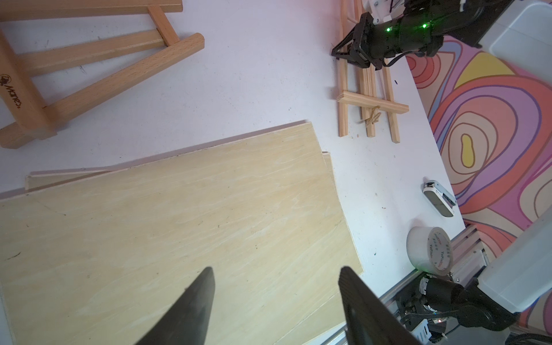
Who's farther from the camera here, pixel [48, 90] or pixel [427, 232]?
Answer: pixel [427, 232]
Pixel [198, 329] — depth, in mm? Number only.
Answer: 78
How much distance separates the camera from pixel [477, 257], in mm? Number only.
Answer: 561
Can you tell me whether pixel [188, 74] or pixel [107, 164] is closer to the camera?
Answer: pixel [107, 164]
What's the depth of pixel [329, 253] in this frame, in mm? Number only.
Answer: 354
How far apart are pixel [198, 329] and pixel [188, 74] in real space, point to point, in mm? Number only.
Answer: 351
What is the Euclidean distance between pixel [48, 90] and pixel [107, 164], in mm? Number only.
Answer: 114
